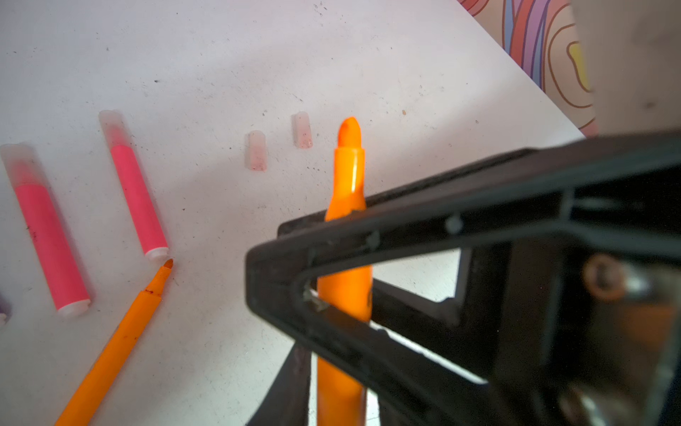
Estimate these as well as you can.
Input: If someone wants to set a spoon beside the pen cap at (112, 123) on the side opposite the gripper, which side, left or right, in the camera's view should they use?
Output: left
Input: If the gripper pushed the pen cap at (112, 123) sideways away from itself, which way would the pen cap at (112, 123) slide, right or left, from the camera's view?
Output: left
